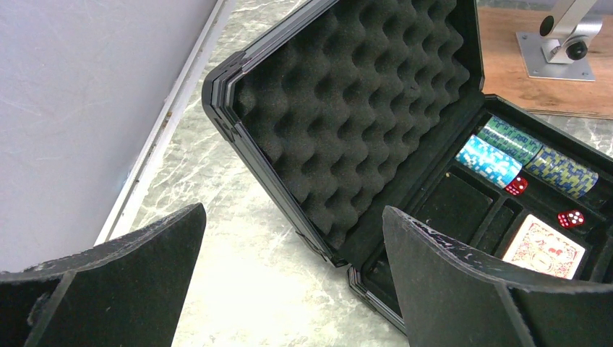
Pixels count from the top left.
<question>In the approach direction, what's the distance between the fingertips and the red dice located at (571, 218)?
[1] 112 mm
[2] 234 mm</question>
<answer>1</answer>
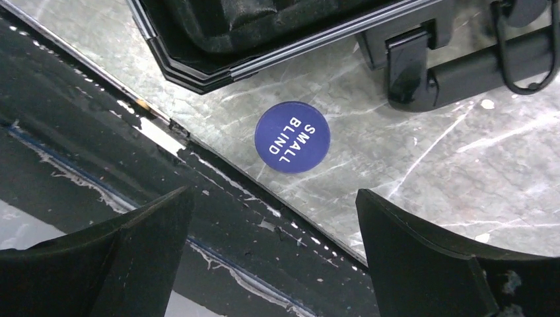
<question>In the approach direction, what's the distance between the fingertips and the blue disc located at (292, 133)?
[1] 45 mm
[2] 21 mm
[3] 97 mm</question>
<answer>1</answer>
